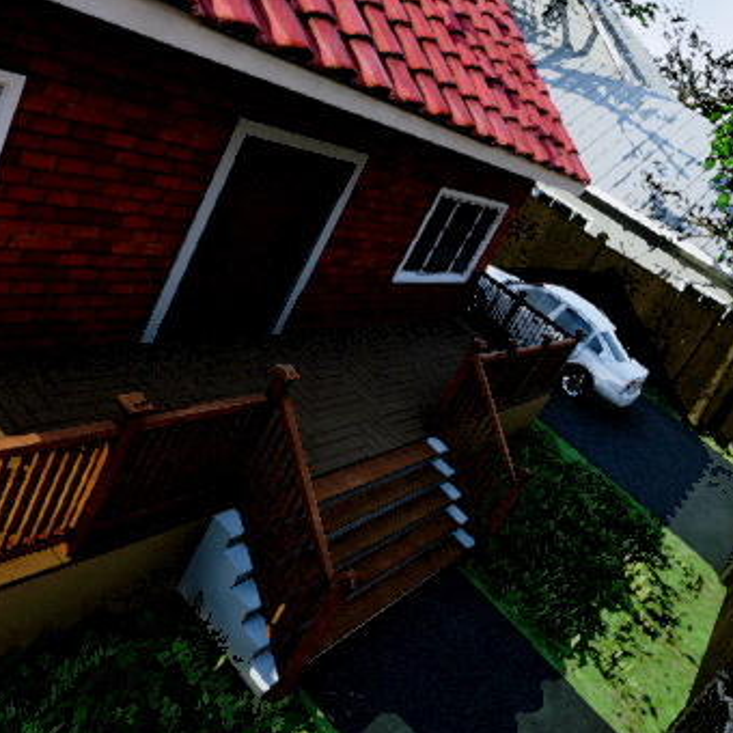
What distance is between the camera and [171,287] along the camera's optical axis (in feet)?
20.8

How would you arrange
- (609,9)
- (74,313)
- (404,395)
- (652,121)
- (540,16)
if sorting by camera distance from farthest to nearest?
(609,9), (540,16), (652,121), (404,395), (74,313)

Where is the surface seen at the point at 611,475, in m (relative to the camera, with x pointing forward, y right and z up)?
(10.74, 3.94, -1.70)

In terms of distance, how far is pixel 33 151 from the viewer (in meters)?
4.77

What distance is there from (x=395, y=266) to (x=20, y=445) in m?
5.84

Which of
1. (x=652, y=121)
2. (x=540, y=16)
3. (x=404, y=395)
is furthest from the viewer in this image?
(x=540, y=16)

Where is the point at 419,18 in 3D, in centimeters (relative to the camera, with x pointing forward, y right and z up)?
(683, 56, 364)

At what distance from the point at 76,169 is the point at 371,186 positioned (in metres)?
3.20

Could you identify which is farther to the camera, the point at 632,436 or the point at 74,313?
the point at 632,436

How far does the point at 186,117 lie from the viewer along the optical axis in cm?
533

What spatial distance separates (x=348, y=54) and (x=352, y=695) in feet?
16.1

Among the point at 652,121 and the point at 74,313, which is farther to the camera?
the point at 652,121

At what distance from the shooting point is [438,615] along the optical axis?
647cm

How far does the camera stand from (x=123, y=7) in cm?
384

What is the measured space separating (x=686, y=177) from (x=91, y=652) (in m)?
18.1

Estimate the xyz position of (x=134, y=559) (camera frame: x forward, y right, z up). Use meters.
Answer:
(4.84, -1.41, -1.18)

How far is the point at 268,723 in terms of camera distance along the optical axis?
492 centimetres

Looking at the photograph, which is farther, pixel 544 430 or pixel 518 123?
pixel 544 430

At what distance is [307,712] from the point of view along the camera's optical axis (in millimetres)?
5071

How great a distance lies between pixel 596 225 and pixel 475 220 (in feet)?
33.5

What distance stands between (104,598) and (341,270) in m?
4.31

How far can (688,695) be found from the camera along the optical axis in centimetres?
722

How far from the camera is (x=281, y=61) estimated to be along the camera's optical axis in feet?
15.6
